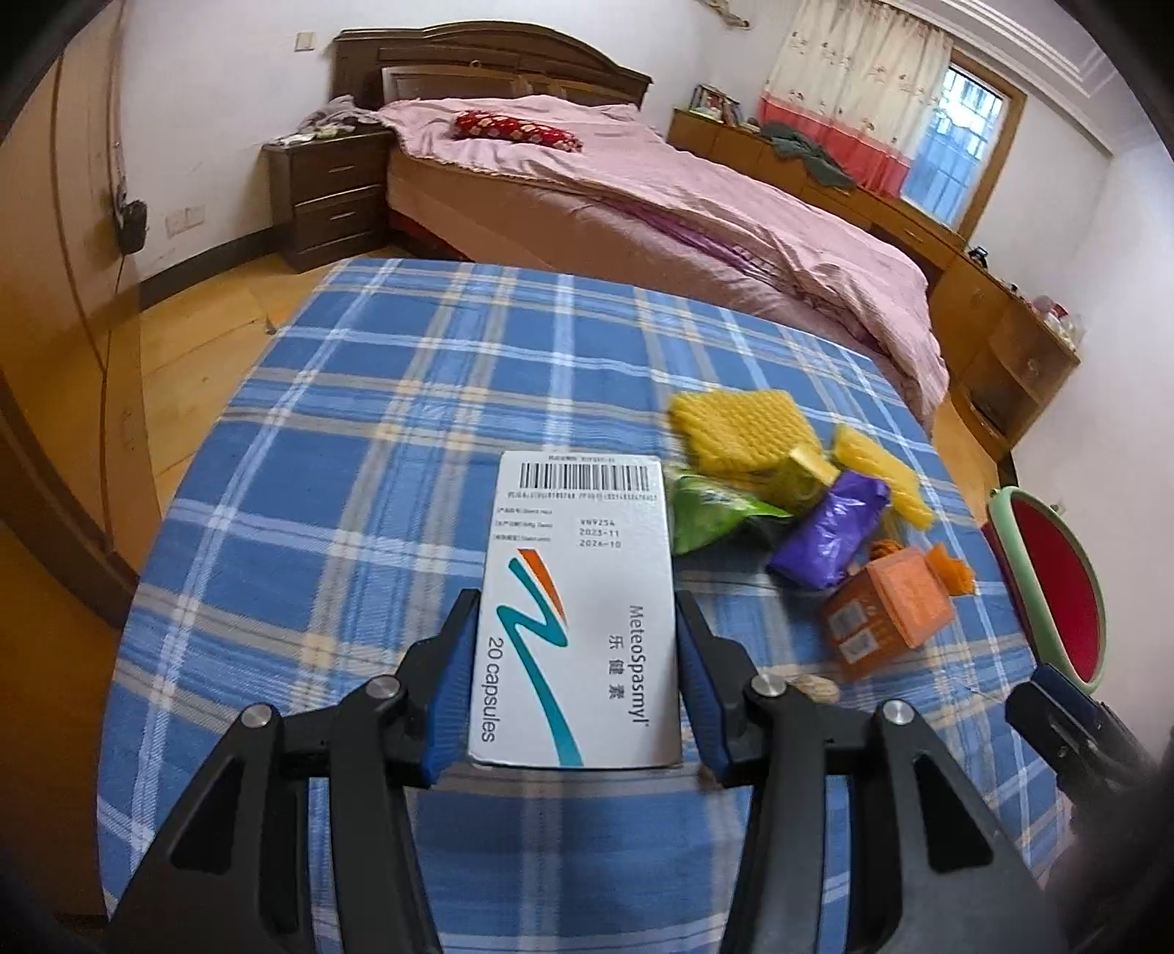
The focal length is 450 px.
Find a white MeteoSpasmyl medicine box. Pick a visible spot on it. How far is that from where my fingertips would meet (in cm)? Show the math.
Where the fingertips would meet: pixel (581, 602), depth ≈ 13.1 cm
White MeteoSpasmyl medicine box: pixel (579, 609), depth ≈ 10.6 cm
Ahead = object depth - fingertip depth = 10.6 - 13.1 = -2.5 cm
Right of the fingertips ≈ 0.0 cm
Down from the fingertips ≈ -0.5 cm
Distance = √(ahead² + right² + down²) = √((-2.5)² + 0.0² + (-0.5)²) = 2.5 cm
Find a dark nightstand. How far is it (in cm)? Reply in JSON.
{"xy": [330, 191], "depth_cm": 117.0}
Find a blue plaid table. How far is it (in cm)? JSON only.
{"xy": [330, 439], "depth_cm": 19.9}
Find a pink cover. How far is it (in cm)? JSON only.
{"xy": [660, 197], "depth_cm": 88.8}
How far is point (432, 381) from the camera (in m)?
0.242
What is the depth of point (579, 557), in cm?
11.4
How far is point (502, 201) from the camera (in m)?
1.057
